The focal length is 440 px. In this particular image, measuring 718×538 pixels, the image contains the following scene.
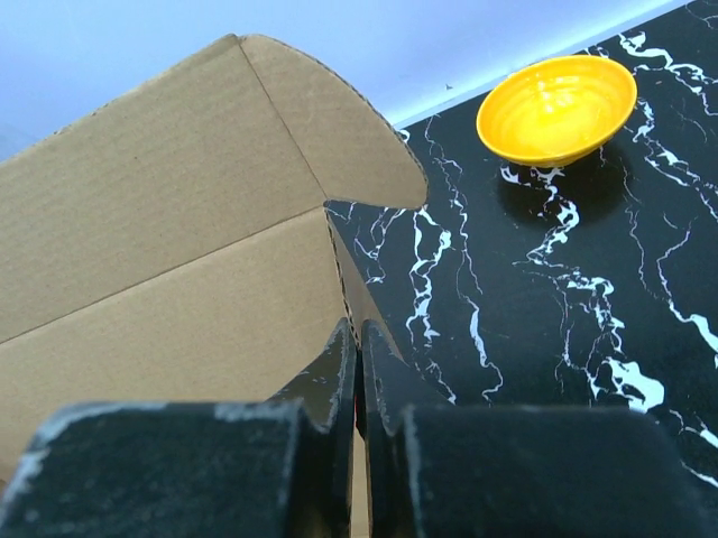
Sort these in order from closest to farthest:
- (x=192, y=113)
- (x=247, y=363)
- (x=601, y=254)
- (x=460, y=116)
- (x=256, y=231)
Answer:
(x=192, y=113)
(x=256, y=231)
(x=247, y=363)
(x=601, y=254)
(x=460, y=116)

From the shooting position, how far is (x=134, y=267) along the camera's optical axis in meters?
0.16

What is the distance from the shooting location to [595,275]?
330mm

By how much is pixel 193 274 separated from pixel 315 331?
0.172ft

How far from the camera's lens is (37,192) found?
0.14 metres

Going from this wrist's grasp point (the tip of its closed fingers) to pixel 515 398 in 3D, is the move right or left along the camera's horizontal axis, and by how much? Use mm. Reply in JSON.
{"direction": "right", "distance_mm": 109}

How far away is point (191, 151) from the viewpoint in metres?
0.14

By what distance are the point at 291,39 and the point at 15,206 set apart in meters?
0.39

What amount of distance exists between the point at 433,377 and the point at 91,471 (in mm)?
328

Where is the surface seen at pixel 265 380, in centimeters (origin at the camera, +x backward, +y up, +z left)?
(-19.5, -4.7, 4.4)

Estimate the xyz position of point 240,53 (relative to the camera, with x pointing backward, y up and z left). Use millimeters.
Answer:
(-121, 61, 34)

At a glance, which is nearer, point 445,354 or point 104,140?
point 104,140

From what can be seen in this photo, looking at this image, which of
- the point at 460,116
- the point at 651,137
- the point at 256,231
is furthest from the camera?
the point at 460,116

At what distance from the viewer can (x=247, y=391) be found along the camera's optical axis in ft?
0.65

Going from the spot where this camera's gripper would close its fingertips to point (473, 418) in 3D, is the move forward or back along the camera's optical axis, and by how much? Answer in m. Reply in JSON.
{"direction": "back", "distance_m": 0.116}

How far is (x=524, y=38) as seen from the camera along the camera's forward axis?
487mm

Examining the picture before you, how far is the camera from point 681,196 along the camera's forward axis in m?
0.33

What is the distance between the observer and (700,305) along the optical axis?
289 mm

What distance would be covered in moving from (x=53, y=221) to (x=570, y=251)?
0.34 meters

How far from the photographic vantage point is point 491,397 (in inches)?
12.44

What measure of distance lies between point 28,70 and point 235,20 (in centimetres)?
22.9

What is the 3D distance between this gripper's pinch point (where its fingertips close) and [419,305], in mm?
240

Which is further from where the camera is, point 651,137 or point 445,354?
point 651,137

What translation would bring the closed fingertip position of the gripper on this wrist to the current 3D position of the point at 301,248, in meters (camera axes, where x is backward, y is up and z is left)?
(-0.011, 0.029, 0.021)

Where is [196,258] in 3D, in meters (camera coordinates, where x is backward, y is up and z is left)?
(-0.162, 0.006, 0.061)

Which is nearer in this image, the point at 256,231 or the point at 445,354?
the point at 256,231

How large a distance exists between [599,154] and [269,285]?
0.35 m
